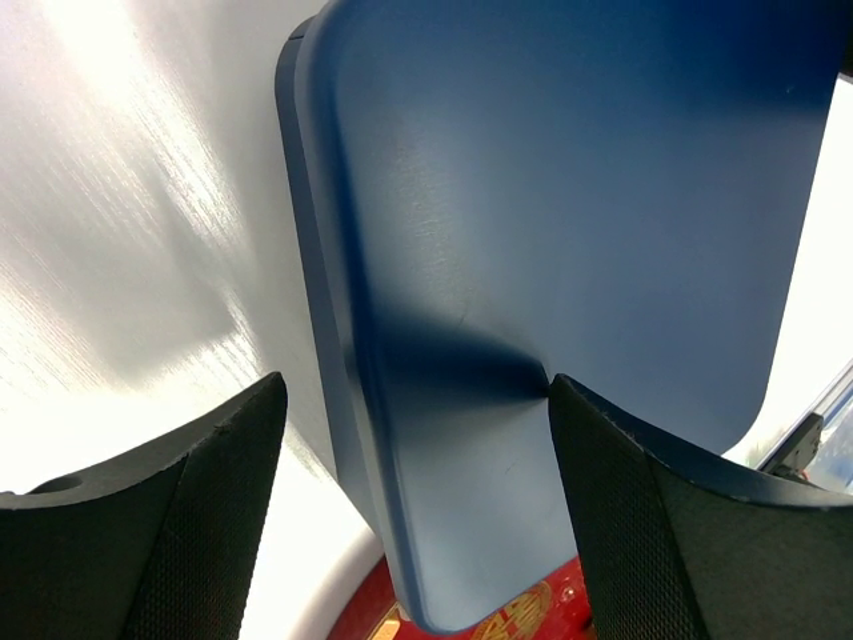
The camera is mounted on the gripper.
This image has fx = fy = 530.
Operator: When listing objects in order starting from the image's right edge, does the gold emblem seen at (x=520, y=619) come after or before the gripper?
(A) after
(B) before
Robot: B
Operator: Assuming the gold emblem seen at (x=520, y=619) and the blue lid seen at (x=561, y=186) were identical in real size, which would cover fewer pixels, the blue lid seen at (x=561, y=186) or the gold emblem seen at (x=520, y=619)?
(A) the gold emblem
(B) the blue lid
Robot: A
